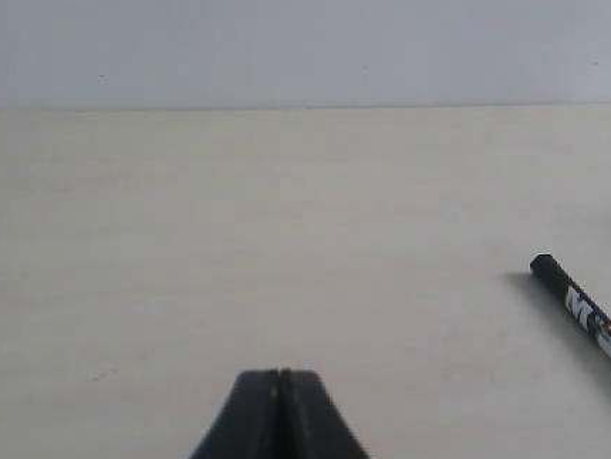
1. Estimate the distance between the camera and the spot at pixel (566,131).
Roughly 68 cm.
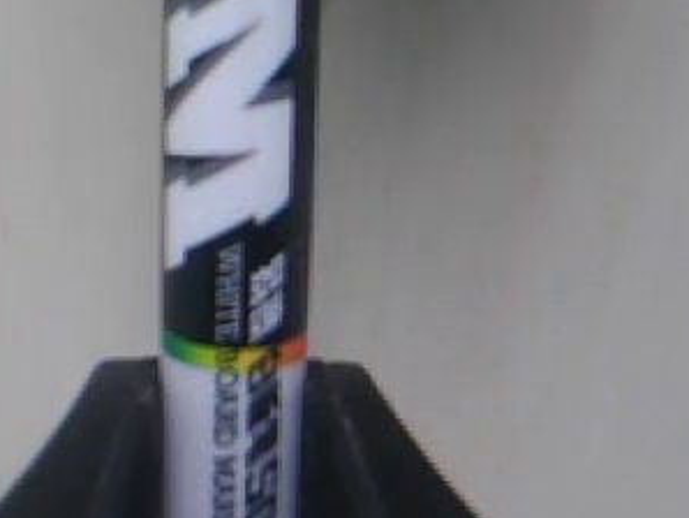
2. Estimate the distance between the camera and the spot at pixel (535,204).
Roughly 14 cm.
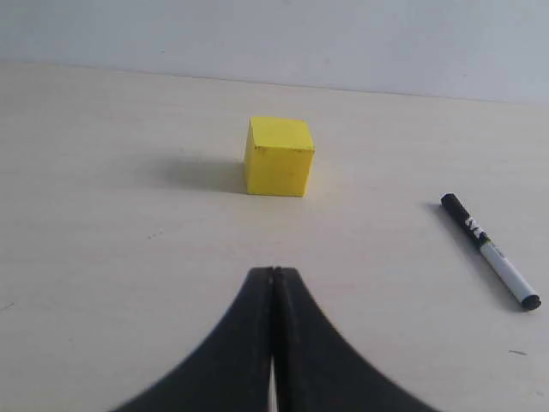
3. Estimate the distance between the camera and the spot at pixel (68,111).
Roughly 52 cm.
